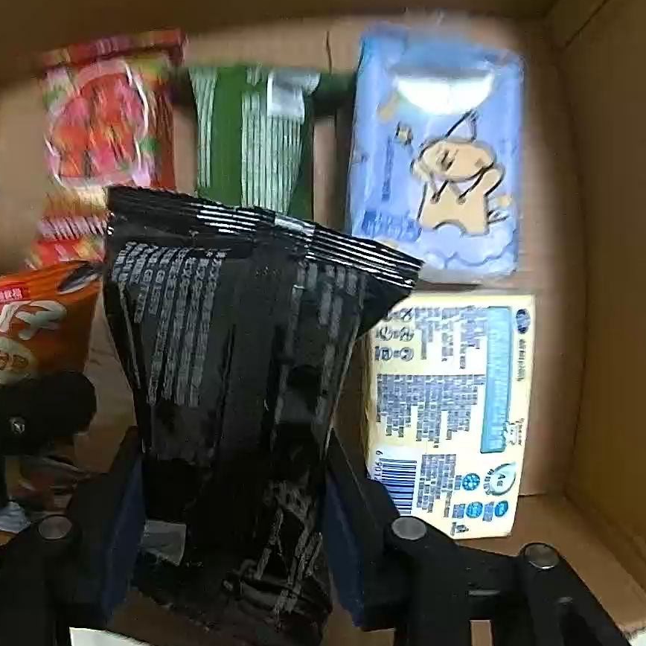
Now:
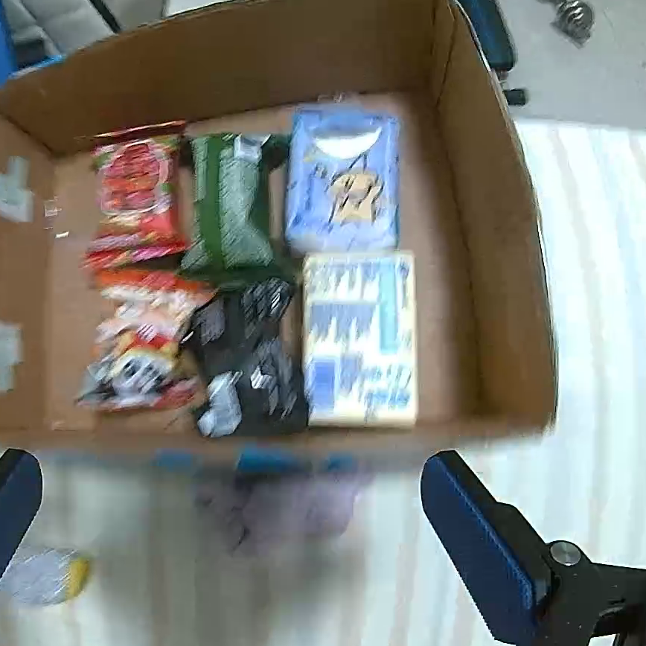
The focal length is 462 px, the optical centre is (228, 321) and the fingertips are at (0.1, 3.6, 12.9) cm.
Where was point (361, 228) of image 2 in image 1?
[466, 237]
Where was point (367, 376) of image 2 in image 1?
[459, 485]
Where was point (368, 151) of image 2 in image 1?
[477, 109]
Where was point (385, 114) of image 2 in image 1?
[502, 54]
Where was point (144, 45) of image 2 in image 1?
out of view
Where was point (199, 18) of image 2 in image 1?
out of view
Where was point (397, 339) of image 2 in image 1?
[505, 430]
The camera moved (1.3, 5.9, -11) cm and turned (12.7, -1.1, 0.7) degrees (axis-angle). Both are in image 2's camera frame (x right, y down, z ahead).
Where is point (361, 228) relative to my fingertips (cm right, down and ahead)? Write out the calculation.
In image 1: (466, 237)
Lens distortion: too large to triangulate
Depth by eye ≈ 26.7 cm
Right of the camera ≈ 8.0 cm
Down from the camera ≈ -5.7 cm
From the fingertips = (right, down, depth) − fingertips = (8.0, -5.7, 26.7) − (0.1, 3.6, 12.9) = (7.9, -9.3, 13.8) cm
Would the fingertips close on that exact spot? no
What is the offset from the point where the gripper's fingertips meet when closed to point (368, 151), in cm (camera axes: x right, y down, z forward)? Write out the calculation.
In image 1: (477, 109)
Lens distortion: too large to triangulate
Depth by eye ≈ 27.2 cm
Right of the camera ≈ 8.9 cm
Down from the camera ≈ -10.9 cm
From the fingertips = (right, down, depth) − fingertips = (8.9, -10.9, 27.2) − (0.1, 3.6, 12.9) = (8.8, -14.5, 14.3) cm
Would the fingertips close on that exact spot? no
